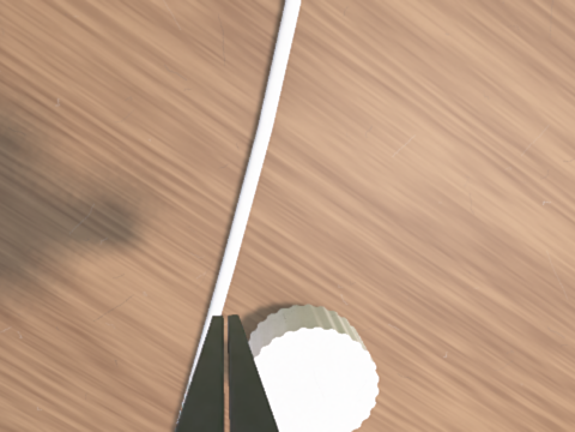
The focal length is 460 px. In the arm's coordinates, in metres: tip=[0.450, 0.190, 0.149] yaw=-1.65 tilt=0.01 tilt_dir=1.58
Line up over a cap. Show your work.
Cap: pixel (314, 370)
Going straight down, the gripper lands at: (226, 250)
Offset right in the picture: about 0.033 m
Offset up in the picture: about -0.041 m
Picture right, in the arm's axes = (cos(yaw), sin(yaw)) = (cos(-1.65), sin(-1.65)) = (-0.079, -0.997)
Picture up, in the arm's axes = (-sin(yaw), cos(yaw)) = (0.997, -0.079)
Move = offset right * picture right + offset up * picture up = 0.033 * (-0.079, -0.997) + (-0.041) * (0.997, -0.079) = (-0.043, -0.030) m
Target = tip + move = (0.450, 0.190) + (-0.043, -0.030) = (0.407, 0.160) m
Distance to move = sqrt((-0.043)^2 + (-0.030)^2) = 0.052 m
Already lined up (within 0.02 m)? 0.052 >= 0.02, so no
